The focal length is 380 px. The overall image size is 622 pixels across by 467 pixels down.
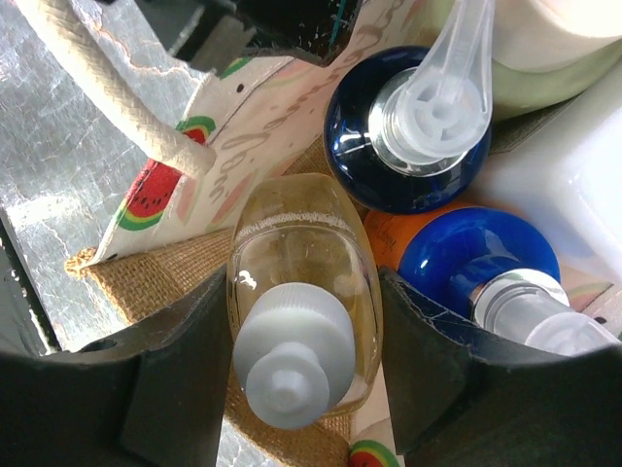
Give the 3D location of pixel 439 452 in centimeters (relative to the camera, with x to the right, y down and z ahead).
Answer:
(2.8, 4.7, 8.1)

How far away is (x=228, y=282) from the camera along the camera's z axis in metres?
0.125

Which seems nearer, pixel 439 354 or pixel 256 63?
pixel 439 354

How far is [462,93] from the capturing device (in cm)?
8.3

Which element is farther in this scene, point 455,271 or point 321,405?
point 455,271

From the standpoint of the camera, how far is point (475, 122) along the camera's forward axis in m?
0.084

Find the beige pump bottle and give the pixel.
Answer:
(306, 283)

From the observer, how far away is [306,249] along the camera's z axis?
0.119 metres

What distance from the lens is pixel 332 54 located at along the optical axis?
0.126 metres

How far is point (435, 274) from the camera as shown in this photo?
0.412 ft

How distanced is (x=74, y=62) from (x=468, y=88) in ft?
0.310

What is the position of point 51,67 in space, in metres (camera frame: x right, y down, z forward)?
(-0.183, -0.118, 0.265)

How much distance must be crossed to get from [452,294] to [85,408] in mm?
105

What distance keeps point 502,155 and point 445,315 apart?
0.068m

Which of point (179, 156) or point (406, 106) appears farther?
point (179, 156)

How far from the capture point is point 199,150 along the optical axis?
12.7 cm

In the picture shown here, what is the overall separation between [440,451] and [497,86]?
104mm

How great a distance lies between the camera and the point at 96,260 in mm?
130
